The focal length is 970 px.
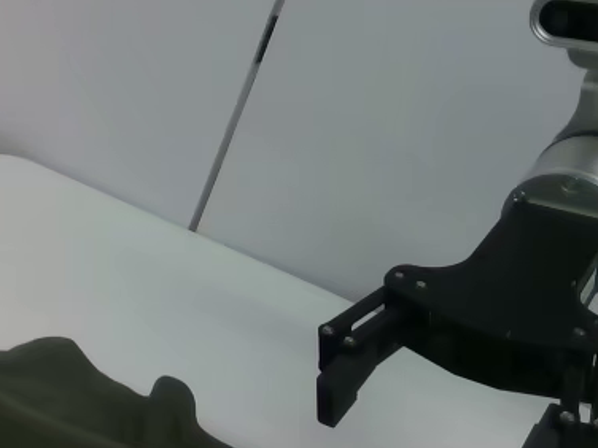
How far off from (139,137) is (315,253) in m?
0.187

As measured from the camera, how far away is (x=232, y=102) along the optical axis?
827 millimetres

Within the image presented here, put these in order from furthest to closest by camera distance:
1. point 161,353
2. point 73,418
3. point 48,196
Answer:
point 48,196, point 161,353, point 73,418

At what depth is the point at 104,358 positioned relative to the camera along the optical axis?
584mm

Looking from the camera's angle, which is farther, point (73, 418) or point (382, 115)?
point (382, 115)

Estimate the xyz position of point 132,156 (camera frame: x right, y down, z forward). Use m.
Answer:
(-0.148, -0.060, 0.856)

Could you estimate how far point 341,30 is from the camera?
796 mm

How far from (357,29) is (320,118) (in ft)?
0.261

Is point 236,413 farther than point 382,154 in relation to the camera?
No

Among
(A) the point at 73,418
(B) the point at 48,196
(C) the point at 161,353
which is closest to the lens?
(A) the point at 73,418

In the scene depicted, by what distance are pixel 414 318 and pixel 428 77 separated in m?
0.425

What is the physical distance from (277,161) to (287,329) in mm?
167

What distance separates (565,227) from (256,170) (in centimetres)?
44.5

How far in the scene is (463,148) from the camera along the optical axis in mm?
806

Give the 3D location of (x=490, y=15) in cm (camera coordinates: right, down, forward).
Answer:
(15.0, -16.5, 77.3)

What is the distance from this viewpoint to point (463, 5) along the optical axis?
77.4 cm

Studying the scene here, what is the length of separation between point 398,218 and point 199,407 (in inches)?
12.48

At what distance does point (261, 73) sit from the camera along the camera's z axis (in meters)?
0.817

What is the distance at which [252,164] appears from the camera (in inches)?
33.07

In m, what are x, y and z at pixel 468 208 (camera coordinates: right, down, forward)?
(0.142, -0.013, 0.820)

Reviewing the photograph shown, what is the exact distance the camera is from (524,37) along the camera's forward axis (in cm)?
77.2

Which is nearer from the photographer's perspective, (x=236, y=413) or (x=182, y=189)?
(x=236, y=413)

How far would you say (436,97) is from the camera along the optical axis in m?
0.798
